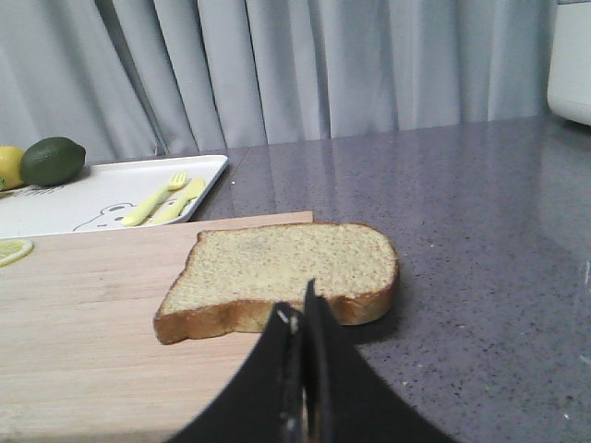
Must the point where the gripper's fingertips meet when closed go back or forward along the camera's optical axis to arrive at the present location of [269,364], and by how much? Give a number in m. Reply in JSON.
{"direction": "back", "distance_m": 0.034}

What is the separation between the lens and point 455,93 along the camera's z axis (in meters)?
0.71

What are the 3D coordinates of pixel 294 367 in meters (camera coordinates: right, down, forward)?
(0.000, 0.028, 0.083)

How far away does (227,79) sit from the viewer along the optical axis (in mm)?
738

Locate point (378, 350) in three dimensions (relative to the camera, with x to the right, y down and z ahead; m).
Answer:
(0.048, 0.078, 0.254)

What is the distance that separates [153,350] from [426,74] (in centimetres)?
59.4

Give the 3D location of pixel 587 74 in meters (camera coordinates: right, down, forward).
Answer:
(0.354, -0.164, 0.550)

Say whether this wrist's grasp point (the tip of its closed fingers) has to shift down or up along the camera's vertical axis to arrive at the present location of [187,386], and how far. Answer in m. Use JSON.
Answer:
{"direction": "down", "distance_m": 0.054}

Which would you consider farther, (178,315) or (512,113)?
(512,113)

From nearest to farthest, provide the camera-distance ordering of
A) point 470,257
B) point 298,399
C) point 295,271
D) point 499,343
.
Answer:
point 298,399
point 499,343
point 295,271
point 470,257

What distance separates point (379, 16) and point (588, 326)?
0.55 meters

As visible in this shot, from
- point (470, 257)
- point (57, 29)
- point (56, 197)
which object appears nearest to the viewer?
point (470, 257)

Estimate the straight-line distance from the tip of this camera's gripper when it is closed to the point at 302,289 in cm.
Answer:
14.5

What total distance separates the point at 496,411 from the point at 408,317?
0.260ft

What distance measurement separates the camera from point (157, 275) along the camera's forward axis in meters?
0.34

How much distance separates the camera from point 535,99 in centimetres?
70.8

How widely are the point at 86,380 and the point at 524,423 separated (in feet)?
0.69

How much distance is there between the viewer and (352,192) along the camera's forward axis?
502 millimetres

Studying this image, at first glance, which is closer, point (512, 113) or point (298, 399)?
point (298, 399)

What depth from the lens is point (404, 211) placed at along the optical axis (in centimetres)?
43.5

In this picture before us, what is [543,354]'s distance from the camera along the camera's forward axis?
236 mm

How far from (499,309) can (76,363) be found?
0.801ft

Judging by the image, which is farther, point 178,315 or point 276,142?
point 276,142

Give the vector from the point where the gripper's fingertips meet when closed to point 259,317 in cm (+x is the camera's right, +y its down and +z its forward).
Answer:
(-2.2, 2.7, 13.7)

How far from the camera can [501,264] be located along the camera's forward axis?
1.062 ft

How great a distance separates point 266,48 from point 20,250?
46.2cm

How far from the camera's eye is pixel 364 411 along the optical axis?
0.07 metres
